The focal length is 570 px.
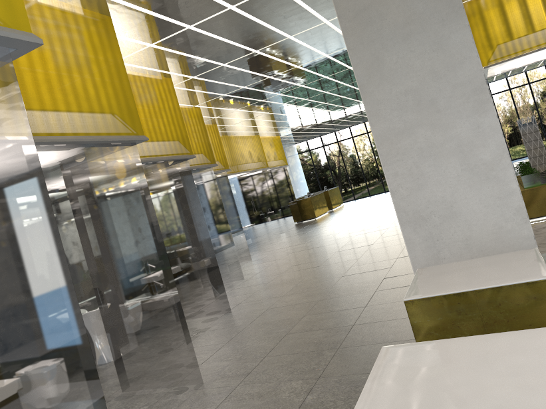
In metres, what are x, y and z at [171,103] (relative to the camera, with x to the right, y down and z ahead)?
(-2.39, -2.42, 13.39)

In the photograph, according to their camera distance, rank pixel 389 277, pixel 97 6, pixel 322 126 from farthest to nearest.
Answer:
1. pixel 322 126
2. pixel 389 277
3. pixel 97 6

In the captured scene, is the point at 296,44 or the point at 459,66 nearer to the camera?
the point at 459,66

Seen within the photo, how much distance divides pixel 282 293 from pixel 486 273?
8.66 m

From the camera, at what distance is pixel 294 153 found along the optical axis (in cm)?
4913

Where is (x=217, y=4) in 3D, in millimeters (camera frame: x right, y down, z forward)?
(-936, -3434, 9745)

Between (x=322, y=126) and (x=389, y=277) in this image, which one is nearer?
(x=389, y=277)

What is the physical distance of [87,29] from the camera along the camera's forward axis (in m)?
7.89

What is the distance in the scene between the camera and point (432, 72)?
28.8 feet

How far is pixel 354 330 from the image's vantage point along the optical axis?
9.79 meters

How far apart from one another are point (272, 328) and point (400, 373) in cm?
727

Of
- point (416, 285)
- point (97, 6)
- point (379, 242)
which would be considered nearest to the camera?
point (416, 285)

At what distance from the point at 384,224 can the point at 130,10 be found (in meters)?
18.0

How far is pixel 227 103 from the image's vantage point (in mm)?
19659

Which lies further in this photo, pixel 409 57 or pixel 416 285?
pixel 409 57

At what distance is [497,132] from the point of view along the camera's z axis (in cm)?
863

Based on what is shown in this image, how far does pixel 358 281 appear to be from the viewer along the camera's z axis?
550 inches

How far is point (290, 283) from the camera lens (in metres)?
15.9

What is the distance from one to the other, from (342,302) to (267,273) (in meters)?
6.97

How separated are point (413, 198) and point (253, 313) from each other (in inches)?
211

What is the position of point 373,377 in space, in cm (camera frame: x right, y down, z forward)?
(66, 119, 413)

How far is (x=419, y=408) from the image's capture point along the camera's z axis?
3482 millimetres

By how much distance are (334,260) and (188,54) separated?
8494 millimetres
